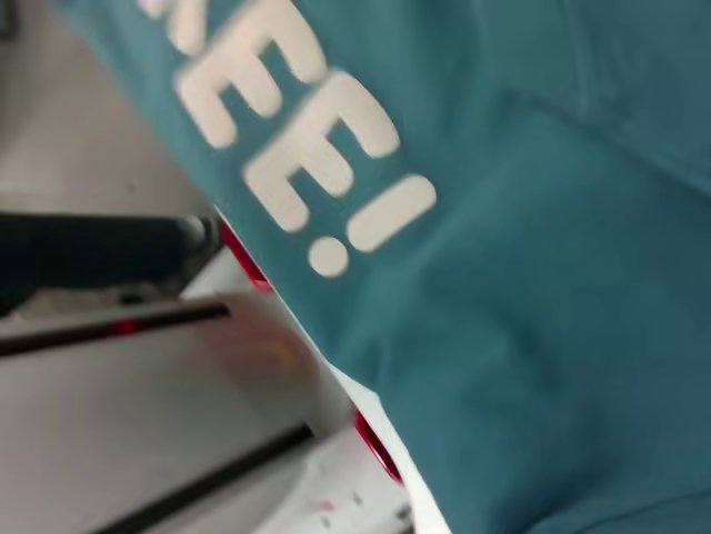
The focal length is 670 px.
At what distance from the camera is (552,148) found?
0.19m

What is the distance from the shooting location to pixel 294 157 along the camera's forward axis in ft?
0.76

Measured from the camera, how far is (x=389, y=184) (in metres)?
0.22

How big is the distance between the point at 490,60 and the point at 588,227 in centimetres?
5.7

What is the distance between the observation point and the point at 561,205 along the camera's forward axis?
193 millimetres

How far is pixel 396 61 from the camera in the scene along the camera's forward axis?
0.21 metres

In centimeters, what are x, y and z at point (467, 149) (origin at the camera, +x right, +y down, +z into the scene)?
(3.2, -3.6, 20.5)

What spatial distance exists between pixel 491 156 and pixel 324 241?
0.204ft

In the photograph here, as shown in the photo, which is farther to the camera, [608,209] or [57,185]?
[57,185]

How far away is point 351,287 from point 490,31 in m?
0.09

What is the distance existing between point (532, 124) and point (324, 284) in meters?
0.09

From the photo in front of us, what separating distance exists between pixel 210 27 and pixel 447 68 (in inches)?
3.57

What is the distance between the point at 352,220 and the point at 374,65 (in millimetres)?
50

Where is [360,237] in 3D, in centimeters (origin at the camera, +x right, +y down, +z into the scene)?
(-0.1, -1.0, 22.2)

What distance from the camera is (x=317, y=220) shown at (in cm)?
22.8

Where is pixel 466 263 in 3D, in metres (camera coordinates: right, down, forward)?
(0.031, -0.002, 0.204)

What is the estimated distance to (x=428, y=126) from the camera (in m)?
0.21

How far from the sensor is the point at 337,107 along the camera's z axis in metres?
0.22

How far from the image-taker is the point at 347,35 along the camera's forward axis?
220 mm

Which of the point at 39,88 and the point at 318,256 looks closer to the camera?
the point at 318,256
